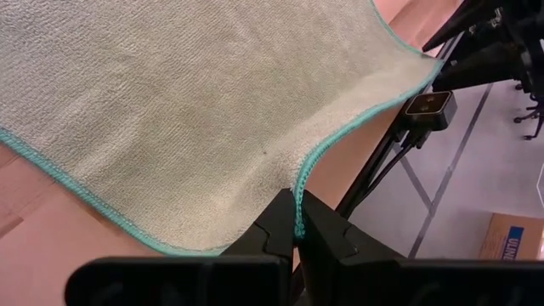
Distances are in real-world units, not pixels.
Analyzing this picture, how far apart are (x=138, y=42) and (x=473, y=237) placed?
9.919 feet

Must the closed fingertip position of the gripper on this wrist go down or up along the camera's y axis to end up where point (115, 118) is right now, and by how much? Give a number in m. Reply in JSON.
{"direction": "up", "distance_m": 0.044}

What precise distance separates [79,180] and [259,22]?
0.19 metres

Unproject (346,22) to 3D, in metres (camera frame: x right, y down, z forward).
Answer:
(0.082, -0.151, 0.310)

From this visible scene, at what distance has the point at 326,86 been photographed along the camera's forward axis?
29.2cm

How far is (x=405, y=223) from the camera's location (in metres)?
1.86

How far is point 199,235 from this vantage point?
0.21 metres

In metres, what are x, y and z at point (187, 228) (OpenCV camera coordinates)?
(-0.066, 0.055, 0.208)

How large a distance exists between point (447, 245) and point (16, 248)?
8.608 ft

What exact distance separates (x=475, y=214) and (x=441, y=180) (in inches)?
27.38

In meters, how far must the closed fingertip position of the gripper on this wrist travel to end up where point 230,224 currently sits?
0.12

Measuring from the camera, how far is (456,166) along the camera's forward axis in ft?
7.50

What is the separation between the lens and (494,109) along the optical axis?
2.72m

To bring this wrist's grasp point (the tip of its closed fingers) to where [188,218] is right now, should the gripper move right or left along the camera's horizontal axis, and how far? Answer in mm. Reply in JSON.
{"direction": "left", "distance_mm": 75}

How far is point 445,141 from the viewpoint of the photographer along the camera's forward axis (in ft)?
7.21

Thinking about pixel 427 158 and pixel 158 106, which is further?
pixel 427 158

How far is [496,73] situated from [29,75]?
40.6cm

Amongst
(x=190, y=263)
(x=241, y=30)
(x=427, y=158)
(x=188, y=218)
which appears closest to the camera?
(x=190, y=263)

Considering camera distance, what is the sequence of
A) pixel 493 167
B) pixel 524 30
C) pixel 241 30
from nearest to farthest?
pixel 241 30 < pixel 524 30 < pixel 493 167

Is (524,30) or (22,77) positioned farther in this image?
(524,30)

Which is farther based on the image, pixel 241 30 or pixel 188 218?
pixel 241 30

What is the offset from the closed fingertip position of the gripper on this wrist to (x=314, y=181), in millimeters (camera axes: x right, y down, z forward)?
(30, 7, 170)

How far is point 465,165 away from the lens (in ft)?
7.78

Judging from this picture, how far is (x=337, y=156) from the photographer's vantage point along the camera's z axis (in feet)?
0.98

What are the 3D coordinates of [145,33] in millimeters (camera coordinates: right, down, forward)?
(-91, -87, 194)

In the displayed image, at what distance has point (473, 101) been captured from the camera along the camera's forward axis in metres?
2.47

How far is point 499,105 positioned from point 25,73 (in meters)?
3.62
